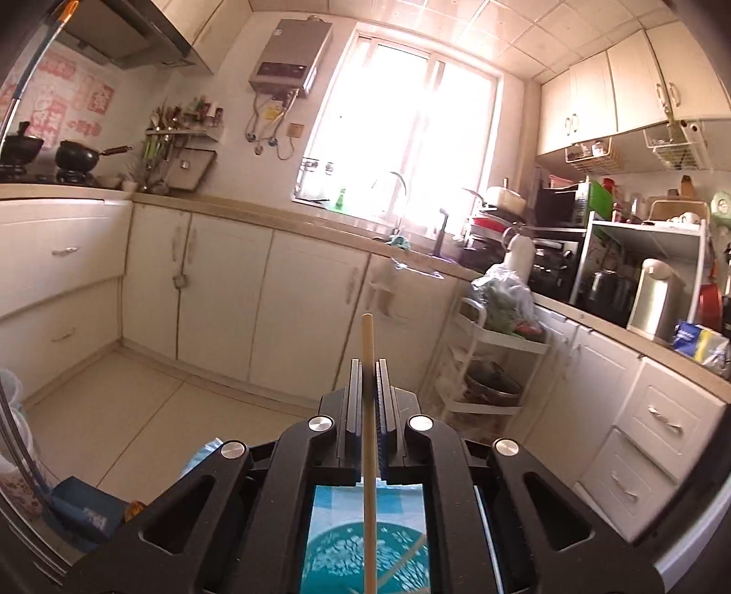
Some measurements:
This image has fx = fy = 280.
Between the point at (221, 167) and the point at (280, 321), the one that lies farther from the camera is the point at (221, 167).
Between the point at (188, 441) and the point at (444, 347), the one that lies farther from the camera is the point at (444, 347).
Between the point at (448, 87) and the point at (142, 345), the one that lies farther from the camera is the point at (448, 87).
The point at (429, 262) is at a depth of 103.5 centimetres.
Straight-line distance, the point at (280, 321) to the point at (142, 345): 75.4 centimetres.
